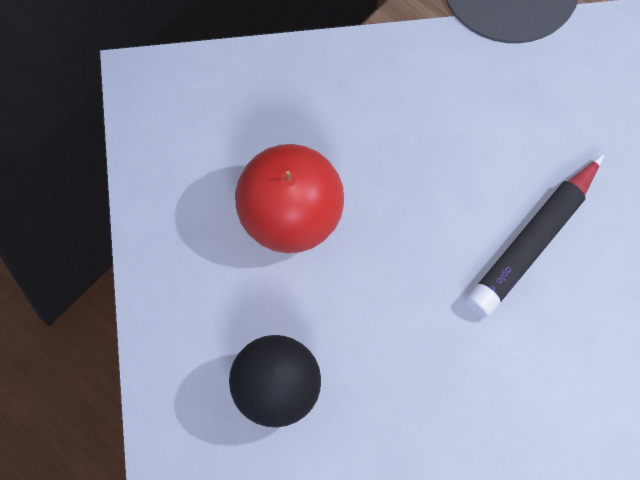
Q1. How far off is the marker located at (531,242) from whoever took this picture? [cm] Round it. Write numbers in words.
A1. Ninety centimetres.

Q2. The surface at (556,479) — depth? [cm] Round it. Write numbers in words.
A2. Eighty-seven centimetres.

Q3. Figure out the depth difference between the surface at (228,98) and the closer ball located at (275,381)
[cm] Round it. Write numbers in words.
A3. Thirteen centimetres.

